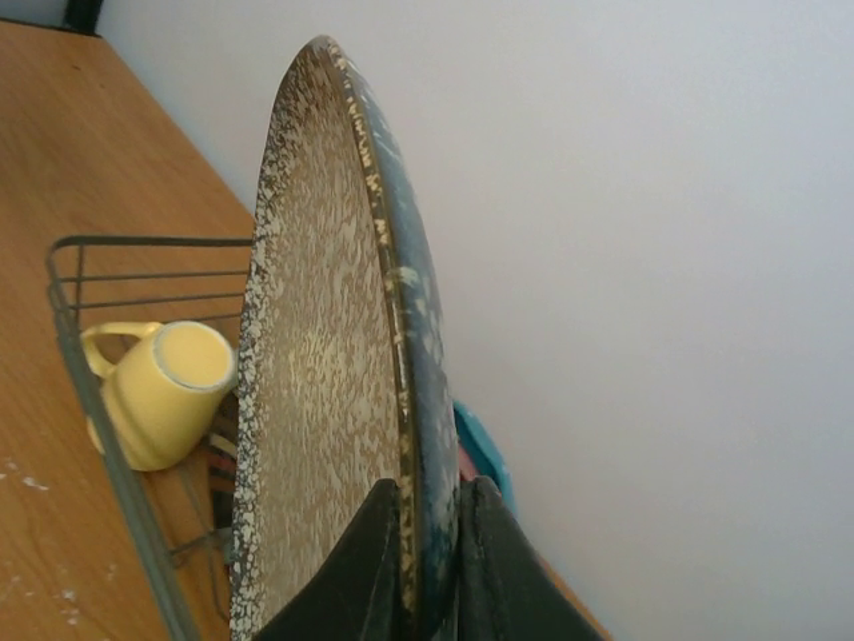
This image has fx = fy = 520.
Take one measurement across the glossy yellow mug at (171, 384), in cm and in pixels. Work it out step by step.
Physical span ≈ 9.7 cm
Edge pixels: (148, 324), (195, 446)
Apparent span = √((195 − 148)² + (446 − 324)²) = 131 px
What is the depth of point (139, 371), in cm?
34.2
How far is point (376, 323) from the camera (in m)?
0.136
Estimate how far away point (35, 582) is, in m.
0.327
